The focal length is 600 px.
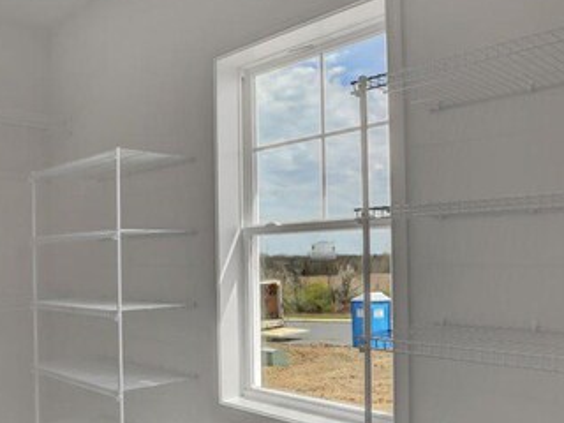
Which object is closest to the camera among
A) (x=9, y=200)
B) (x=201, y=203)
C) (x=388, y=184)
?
(x=388, y=184)

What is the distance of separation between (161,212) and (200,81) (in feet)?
2.05

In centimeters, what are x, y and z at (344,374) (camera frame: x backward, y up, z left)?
(-223, -62, -24)

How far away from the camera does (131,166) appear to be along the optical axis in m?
2.85

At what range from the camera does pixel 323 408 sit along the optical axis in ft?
7.37

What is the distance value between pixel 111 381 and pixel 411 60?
1777mm

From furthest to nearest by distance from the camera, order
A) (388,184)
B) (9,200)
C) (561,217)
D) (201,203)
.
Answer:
(9,200)
(201,203)
(388,184)
(561,217)

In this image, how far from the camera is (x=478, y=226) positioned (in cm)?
174

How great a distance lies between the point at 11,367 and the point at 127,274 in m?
1.13

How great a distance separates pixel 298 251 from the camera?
241cm

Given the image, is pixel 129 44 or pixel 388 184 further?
pixel 129 44

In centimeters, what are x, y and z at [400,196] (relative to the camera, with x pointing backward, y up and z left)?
(-192, 4, -37)

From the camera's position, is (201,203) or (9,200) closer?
(201,203)

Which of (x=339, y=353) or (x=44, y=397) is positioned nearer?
(x=339, y=353)

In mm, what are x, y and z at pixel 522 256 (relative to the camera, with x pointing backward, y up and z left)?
(-1646, -125, -652)

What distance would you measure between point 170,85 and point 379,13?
3.59 feet

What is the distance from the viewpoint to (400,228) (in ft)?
6.24

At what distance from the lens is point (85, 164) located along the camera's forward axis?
2.68m

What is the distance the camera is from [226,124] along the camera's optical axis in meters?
2.61

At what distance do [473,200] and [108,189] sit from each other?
2.08 meters

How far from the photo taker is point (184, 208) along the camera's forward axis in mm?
2714

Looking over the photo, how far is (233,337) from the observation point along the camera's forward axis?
253 cm

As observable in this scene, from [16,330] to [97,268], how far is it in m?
0.73
